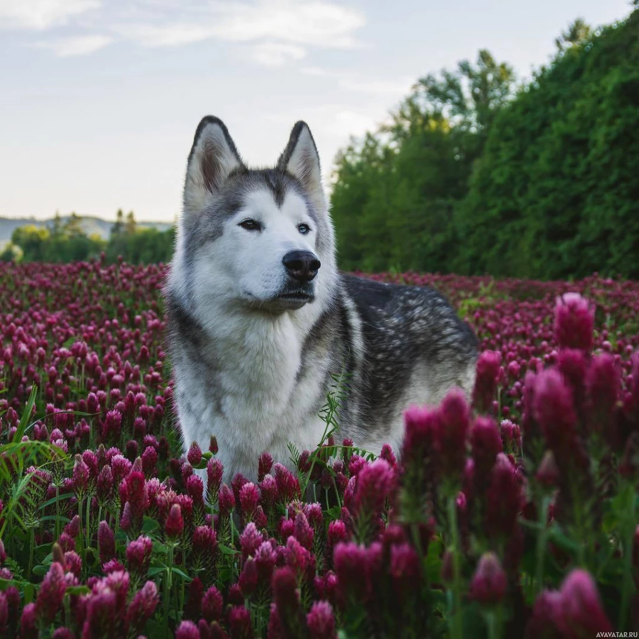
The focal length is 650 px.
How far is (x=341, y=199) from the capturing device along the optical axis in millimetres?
51375

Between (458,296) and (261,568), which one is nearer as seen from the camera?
(261,568)

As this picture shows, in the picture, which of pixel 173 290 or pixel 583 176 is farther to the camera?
pixel 583 176

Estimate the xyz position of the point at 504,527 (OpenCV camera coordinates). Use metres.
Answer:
(0.33, 0.38, 1.18)

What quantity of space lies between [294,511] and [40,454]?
1743mm

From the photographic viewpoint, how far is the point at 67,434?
403 centimetres

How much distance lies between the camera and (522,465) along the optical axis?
2.16 metres

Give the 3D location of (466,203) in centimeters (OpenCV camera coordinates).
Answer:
(770, -610, 3428)

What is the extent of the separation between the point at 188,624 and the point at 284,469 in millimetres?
1208

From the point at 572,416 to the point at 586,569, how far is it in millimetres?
313

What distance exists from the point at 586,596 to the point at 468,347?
5.29 metres

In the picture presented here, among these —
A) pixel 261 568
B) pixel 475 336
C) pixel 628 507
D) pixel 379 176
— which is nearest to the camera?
pixel 628 507

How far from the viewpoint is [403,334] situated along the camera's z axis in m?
5.63

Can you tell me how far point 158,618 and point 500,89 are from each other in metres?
54.8

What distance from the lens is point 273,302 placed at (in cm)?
387

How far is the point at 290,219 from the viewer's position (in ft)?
14.1

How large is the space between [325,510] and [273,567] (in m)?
1.41

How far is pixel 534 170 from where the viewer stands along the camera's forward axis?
27.5 metres

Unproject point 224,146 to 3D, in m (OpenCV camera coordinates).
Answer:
(-0.66, -1.21, 4.59)

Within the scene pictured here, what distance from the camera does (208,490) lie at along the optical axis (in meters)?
2.88

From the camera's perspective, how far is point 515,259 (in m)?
29.4

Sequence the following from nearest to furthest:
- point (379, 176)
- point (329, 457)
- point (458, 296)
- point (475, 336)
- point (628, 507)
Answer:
point (628, 507)
point (329, 457)
point (475, 336)
point (458, 296)
point (379, 176)

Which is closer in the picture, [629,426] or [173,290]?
[629,426]
